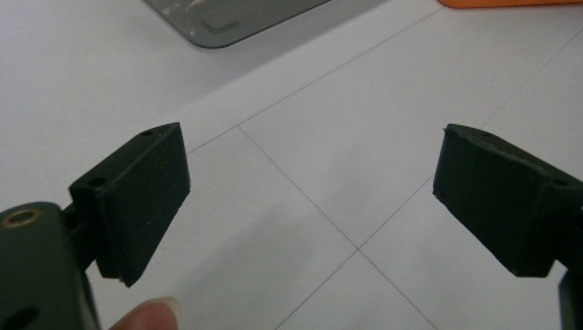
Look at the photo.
Determine whether point (356, 264) is positioned farther from the camera than point (363, 153). Write 1 for yes and 0 for no. Answer: 0
Could you tell me how far apart point (549, 39) and point (363, 153) really are? Give it in meters. Answer: 0.212
Tell me the distance between the camera and point (535, 103). Give it in meters. Answer: 0.200
